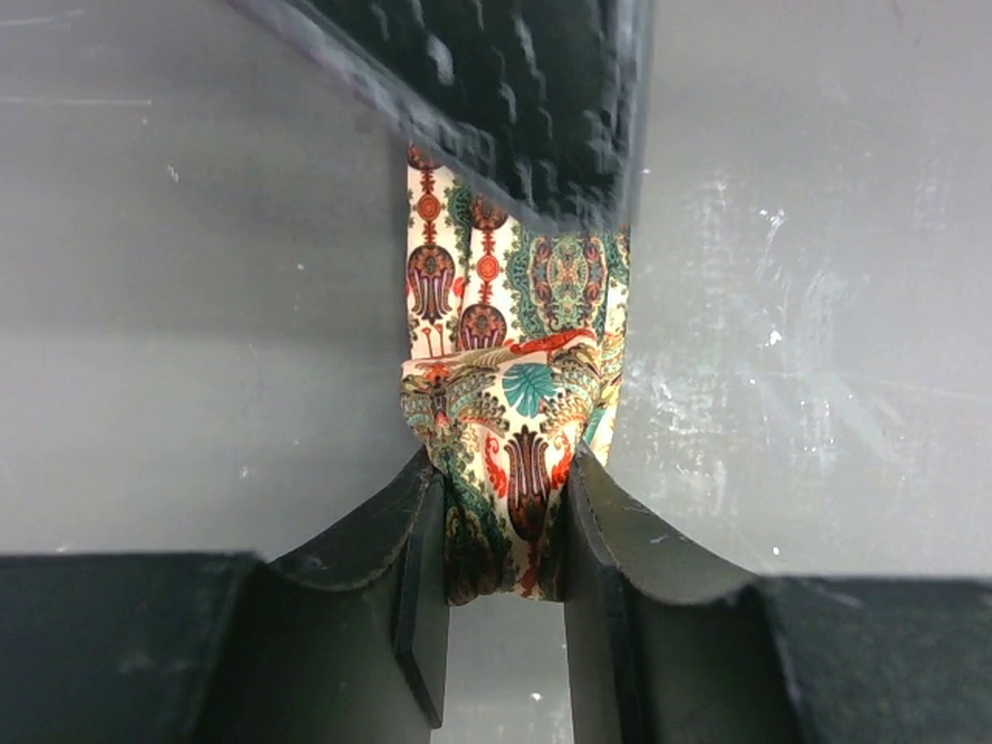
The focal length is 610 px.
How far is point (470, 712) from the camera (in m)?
0.16
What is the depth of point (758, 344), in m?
0.15
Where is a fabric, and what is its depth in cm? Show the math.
Location: (518, 310)
Endpoints: (404, 375), (620, 380)
Span in pixels = sqrt((620 - 404)^2 + (380 - 375)^2) = 216 px
Real span: about 5.1 cm
Depth = focal length * real span / span in pixels = 610 * 5.1 / 216 = 14.4 cm
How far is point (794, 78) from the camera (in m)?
0.15
